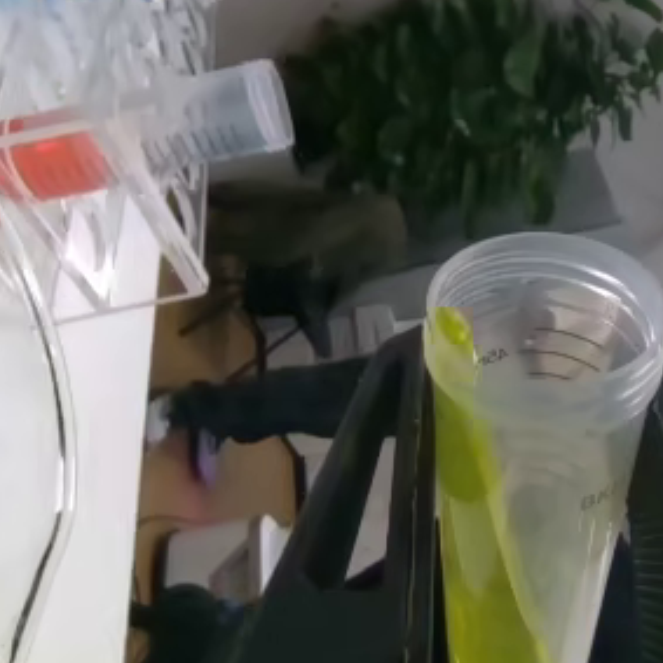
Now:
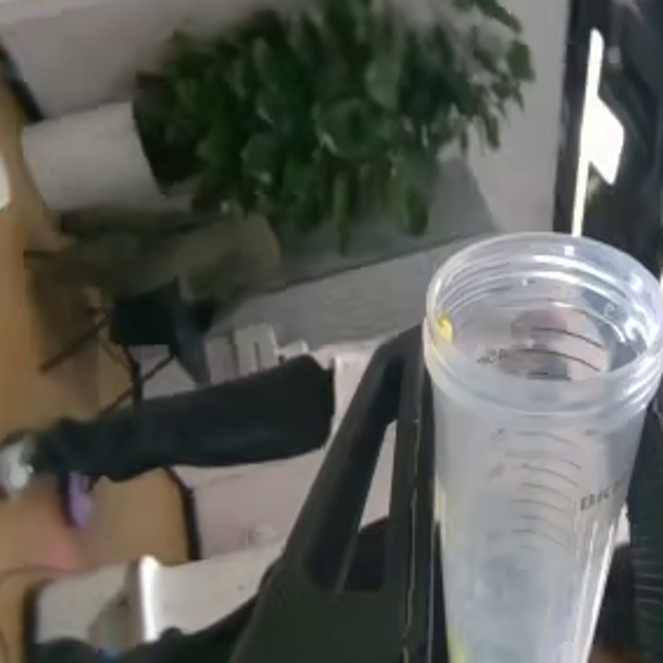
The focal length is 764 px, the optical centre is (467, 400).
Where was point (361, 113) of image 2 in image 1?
[497, 100]
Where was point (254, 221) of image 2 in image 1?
[384, 202]
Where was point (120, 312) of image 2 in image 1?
[251, 283]
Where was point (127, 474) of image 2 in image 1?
[253, 438]
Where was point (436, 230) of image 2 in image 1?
[560, 220]
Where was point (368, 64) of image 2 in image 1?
[507, 52]
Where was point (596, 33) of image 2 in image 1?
out of view
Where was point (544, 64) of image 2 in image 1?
out of view
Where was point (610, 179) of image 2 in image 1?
out of view
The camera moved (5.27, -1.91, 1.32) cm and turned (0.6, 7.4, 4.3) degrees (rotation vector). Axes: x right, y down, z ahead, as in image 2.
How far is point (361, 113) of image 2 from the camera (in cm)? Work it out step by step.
Same point in image 1: (497, 100)
Lens distortion: small
Without the rotation = (497, 100) rotated by (-0.6, -7.4, -4.3) degrees = (376, 110)
Disparity in x = 376 - 361 = 15 px
Pixels from centre = 376 - 467 = -91 px
Depth = (focal length × move right - pixels from centre × move ahead) / disparity = (764 × 5.27 - (-91) × 1.32) / 15 = (4026.28 - (-120.12)) / 15 = 4146.4 / 15 = 276.4 cm
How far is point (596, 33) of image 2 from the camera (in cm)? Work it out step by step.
Same point in image 1: out of view, so can't triangulate
Estimated depth ≈ 481.6 cm
